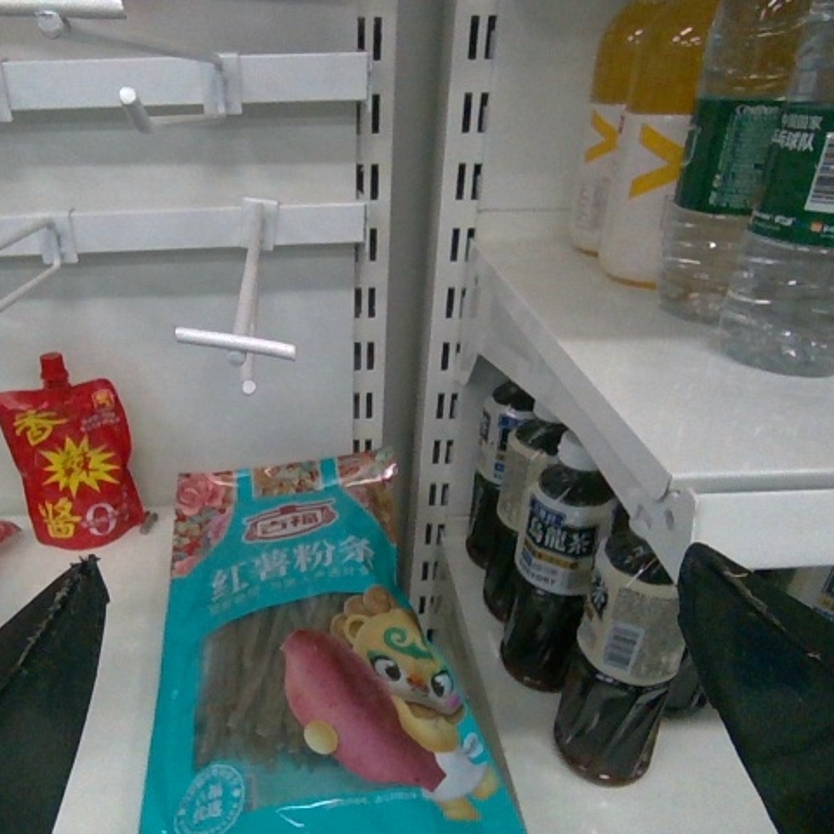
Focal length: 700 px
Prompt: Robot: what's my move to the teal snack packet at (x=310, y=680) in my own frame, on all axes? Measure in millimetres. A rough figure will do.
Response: Left 17 millimetres; down 267 millimetres; forward 208 millimetres.

